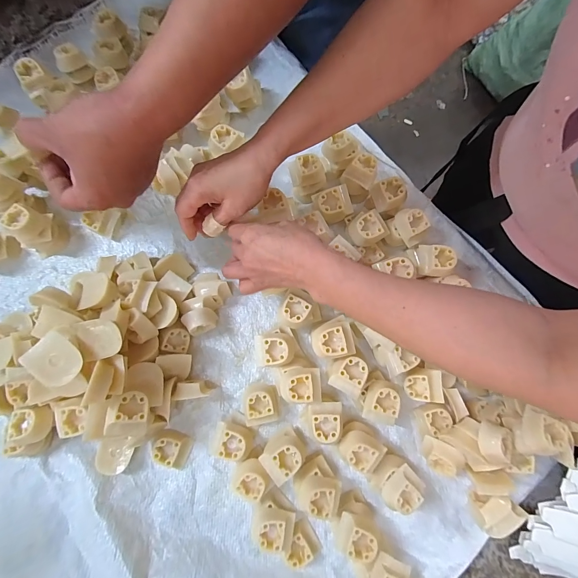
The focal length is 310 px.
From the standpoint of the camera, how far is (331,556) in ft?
1.18

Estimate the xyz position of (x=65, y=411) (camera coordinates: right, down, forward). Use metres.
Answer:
(-0.228, 0.125, 0.317)

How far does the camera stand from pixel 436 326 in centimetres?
22.9

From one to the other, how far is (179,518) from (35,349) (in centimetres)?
24.7

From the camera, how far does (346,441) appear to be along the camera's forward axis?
344 mm

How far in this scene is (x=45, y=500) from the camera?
1.195ft

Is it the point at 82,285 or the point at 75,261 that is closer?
the point at 82,285

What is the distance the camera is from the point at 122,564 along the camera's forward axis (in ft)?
1.06

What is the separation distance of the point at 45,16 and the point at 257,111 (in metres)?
0.37

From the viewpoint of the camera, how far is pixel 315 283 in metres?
0.28

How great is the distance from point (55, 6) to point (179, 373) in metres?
0.60

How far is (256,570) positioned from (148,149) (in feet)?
1.48

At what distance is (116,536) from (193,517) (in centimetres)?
7.9

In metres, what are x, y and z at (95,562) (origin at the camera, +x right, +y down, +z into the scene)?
(-0.212, 0.300, 0.341)

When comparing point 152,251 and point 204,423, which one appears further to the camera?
point 152,251

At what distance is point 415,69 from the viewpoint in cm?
27.1

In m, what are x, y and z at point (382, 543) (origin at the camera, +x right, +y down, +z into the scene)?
(0.105, 0.288, 0.351)

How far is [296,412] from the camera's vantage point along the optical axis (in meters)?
0.39

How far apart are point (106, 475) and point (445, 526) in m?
0.40

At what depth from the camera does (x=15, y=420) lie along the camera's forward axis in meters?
0.34
